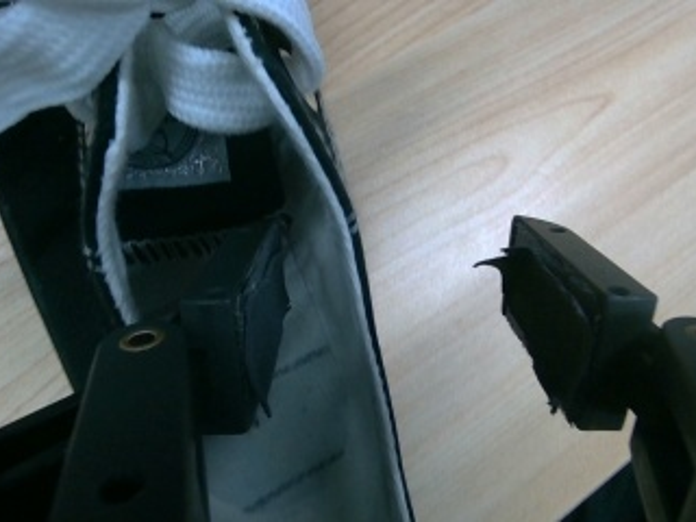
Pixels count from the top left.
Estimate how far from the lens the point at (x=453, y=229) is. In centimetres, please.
Its depth is about 15.7cm.

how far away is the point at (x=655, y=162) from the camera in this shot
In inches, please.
About 6.9in.

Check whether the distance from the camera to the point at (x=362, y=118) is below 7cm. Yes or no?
No.

